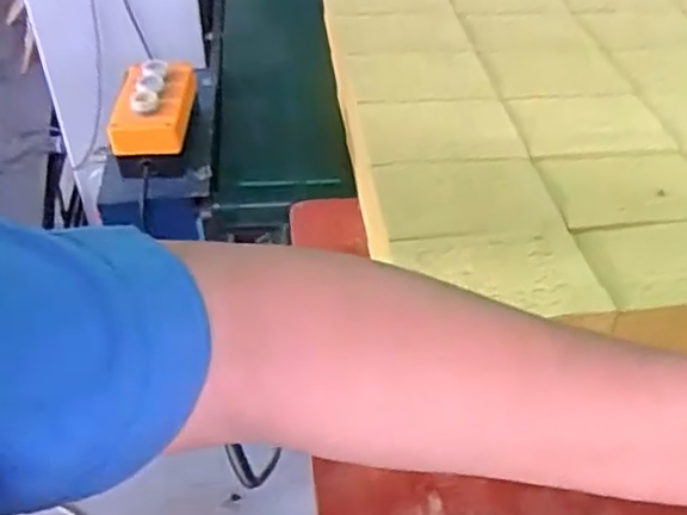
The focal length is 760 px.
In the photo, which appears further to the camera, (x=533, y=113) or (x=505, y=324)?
(x=533, y=113)

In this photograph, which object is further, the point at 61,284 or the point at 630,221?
the point at 630,221

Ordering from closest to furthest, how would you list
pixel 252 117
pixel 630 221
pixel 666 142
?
pixel 630 221 < pixel 666 142 < pixel 252 117

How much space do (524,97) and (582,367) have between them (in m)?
0.620

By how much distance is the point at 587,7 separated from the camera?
1.043m

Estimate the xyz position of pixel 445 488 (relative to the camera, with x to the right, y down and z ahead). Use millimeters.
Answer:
(80, 182, 588)

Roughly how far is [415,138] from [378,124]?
0.048m

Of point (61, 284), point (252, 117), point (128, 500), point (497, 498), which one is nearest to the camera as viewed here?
point (61, 284)

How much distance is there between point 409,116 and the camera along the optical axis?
2.641ft

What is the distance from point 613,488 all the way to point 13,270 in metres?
0.225

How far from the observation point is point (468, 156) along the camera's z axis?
74.2cm

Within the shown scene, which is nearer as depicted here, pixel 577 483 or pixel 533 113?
pixel 577 483

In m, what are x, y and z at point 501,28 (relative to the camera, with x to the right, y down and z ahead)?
(0.211, -0.305, 1.009)

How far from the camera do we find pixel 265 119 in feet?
3.399

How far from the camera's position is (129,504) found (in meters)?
1.525

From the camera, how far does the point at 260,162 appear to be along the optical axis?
996 millimetres

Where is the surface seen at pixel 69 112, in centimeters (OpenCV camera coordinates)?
(-53.0, -28.1, 155.4)

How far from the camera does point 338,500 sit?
0.578 metres

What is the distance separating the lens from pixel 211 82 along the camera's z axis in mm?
1019

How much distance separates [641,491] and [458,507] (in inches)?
12.75

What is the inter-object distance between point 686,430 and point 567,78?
682 millimetres

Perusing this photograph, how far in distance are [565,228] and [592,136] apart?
0.175 meters

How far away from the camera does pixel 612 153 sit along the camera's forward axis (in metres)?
0.759
